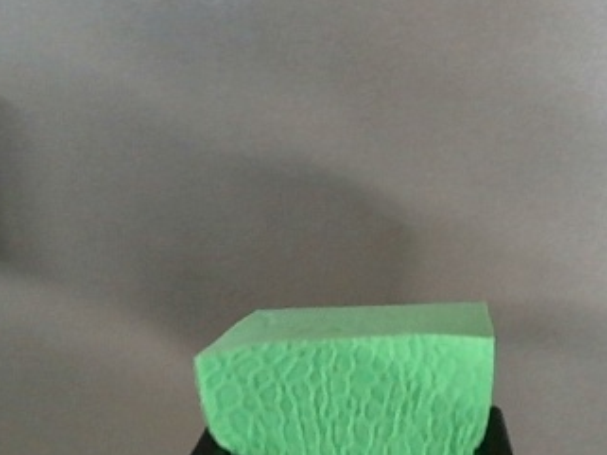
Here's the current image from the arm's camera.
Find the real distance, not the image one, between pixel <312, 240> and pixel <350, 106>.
4.7 centimeters.

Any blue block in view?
No.

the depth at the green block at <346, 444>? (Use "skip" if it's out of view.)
13.6 centimeters.

